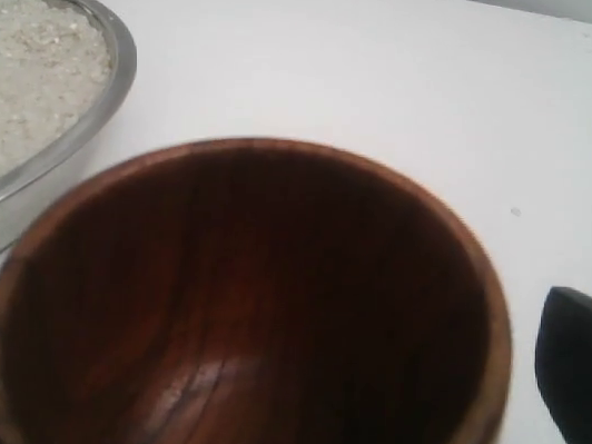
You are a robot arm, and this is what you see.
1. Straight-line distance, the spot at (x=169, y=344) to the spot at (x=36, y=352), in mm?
39 millimeters.
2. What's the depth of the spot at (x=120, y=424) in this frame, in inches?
4 inches.
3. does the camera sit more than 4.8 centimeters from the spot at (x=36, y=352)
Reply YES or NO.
YES.
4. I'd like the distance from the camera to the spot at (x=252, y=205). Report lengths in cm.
10 centimeters.
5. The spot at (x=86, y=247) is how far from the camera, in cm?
9 centimeters.
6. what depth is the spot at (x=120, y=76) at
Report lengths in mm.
201 millimeters.
